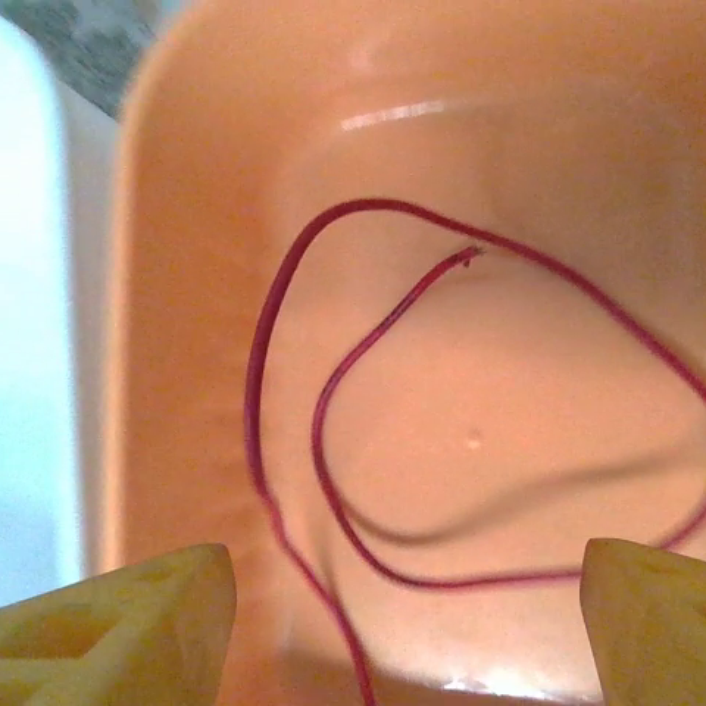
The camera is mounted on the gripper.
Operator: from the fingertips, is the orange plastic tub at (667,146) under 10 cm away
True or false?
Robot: false
